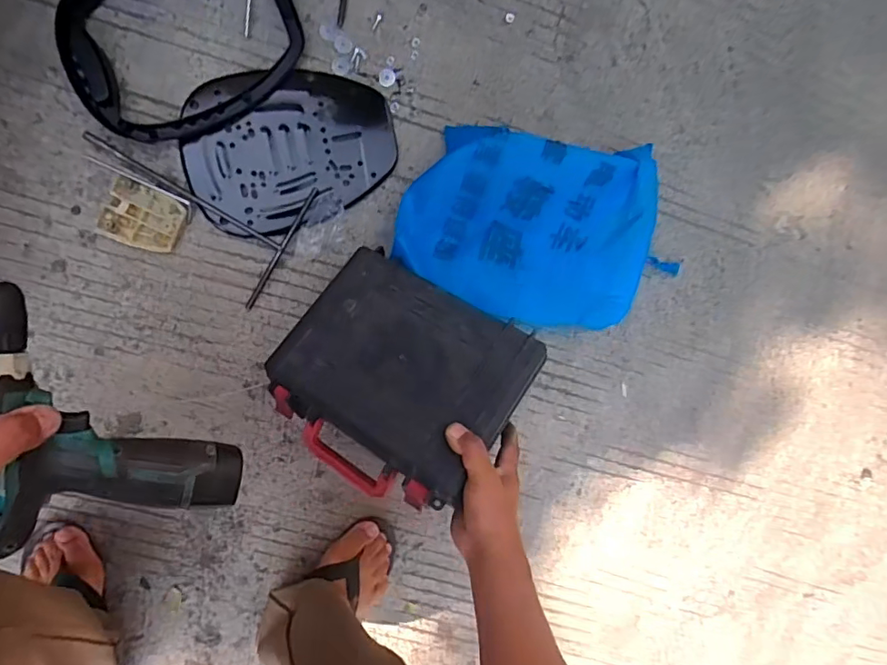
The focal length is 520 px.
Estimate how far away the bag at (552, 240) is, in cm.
74.0
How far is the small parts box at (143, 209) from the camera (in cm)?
72.2
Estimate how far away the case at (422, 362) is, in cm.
62.6
